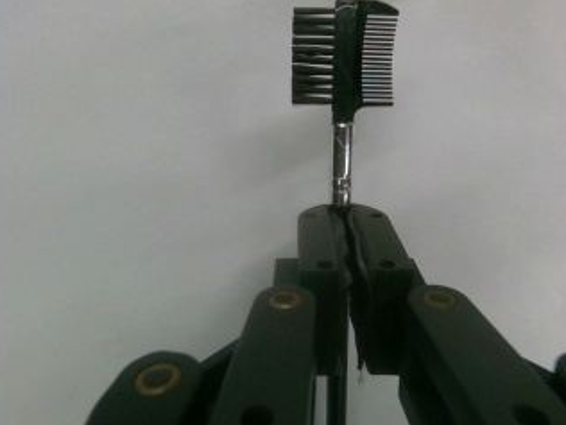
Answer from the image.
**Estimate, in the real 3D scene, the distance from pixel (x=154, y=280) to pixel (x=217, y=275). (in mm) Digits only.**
20

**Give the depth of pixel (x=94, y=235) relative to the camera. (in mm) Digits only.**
130

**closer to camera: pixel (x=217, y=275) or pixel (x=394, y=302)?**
pixel (x=394, y=302)

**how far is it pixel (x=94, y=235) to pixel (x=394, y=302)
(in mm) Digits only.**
101

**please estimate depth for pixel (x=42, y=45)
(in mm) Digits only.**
133

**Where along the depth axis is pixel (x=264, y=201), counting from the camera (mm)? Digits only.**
138

